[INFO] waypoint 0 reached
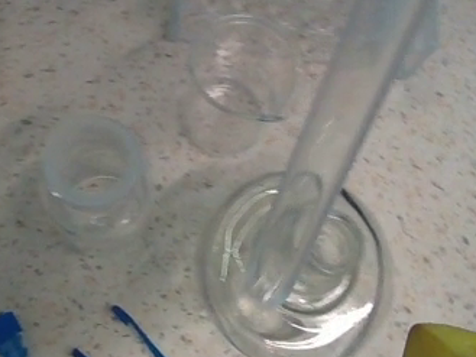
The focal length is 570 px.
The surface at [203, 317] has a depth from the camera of 0.26 m.
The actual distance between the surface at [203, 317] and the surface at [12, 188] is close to 0.11 m.
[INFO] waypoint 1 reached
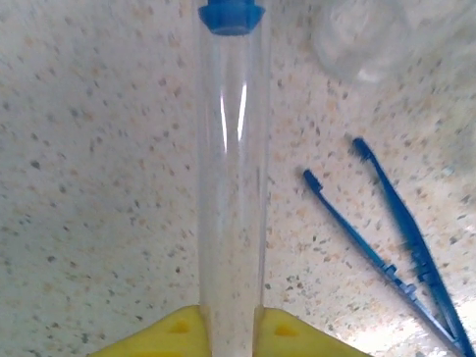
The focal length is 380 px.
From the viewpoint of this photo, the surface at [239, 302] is 0.08 m away.
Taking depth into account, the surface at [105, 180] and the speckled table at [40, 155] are 0.03 m apart.
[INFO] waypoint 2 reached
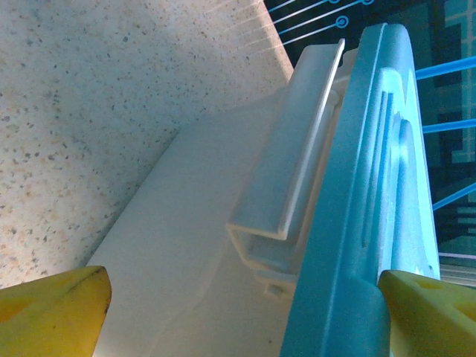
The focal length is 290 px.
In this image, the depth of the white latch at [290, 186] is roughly 0.10 m.
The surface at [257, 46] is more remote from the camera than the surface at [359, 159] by 0.29 m.
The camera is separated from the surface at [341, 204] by 0.08 m.
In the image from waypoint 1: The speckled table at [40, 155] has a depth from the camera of 0.16 m.
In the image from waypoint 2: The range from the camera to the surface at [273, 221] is 0.10 m.
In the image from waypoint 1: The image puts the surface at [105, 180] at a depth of 0.16 m.
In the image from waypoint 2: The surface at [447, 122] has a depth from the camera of 0.49 m.
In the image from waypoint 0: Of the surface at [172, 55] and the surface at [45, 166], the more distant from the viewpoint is the surface at [172, 55].
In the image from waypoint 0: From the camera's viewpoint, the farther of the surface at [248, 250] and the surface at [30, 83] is the surface at [30, 83].
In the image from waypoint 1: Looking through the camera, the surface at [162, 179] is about 0.16 m away.
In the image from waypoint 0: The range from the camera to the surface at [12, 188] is 0.26 m.
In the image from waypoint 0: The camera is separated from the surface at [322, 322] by 0.21 m.
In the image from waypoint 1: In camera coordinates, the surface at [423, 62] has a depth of 0.17 m.
